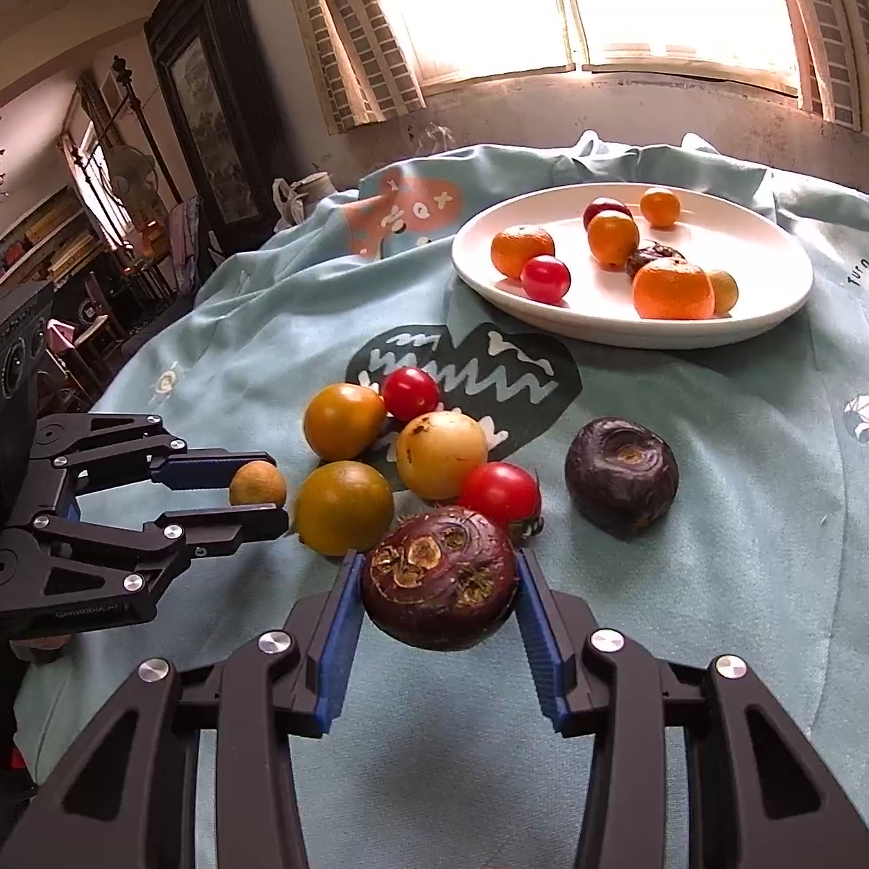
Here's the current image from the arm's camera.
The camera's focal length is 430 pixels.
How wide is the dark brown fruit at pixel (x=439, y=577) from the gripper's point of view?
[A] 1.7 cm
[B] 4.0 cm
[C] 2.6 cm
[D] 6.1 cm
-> [B]
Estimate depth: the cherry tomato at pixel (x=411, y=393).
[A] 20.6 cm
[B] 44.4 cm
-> [A]
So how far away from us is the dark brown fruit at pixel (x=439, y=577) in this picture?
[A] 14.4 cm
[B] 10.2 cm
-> [B]
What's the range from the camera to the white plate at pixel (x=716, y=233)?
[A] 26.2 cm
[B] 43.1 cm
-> [A]
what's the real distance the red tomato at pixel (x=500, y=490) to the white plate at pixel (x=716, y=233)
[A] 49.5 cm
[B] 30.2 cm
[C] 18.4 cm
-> [B]
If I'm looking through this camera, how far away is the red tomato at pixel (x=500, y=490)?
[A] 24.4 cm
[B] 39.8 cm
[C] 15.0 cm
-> [C]
